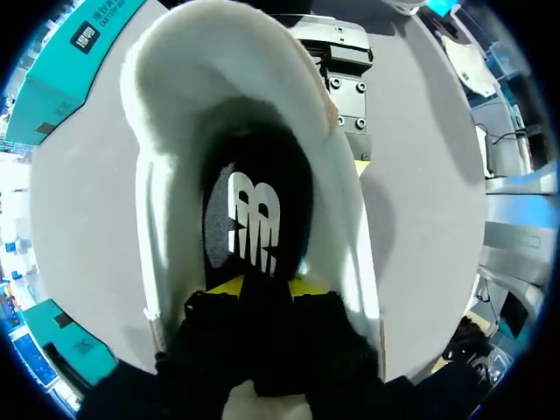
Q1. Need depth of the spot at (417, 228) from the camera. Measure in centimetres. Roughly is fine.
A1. Approx. 14 cm.

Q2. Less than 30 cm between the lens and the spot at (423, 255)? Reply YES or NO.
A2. YES.

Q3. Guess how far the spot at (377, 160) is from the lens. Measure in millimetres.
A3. Approx. 136 mm.

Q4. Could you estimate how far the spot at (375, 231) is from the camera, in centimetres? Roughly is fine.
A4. Approx. 14 cm.

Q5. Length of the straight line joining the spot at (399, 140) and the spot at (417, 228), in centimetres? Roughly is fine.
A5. Approx. 9 cm.

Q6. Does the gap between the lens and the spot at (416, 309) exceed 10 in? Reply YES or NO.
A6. NO.

